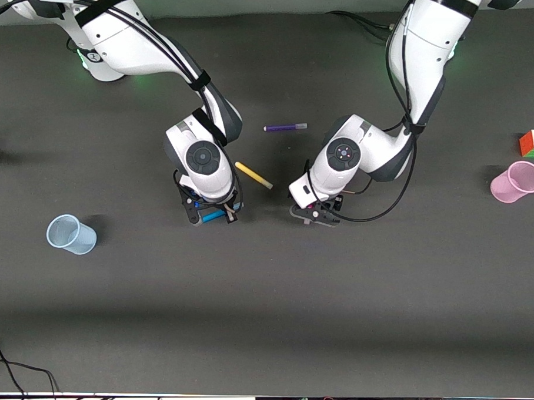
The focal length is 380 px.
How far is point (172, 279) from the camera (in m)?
1.033
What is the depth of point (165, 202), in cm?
111.1
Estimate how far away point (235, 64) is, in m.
1.259
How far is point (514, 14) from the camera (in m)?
1.293
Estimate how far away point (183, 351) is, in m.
0.972
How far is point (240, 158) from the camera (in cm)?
115.2
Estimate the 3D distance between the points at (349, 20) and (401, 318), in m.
0.968
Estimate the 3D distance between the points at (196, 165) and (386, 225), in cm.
59.1
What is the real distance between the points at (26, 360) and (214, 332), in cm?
48.0
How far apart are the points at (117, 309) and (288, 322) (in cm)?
44.9
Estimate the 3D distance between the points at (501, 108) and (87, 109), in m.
1.292
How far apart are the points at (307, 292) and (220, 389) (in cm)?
31.9
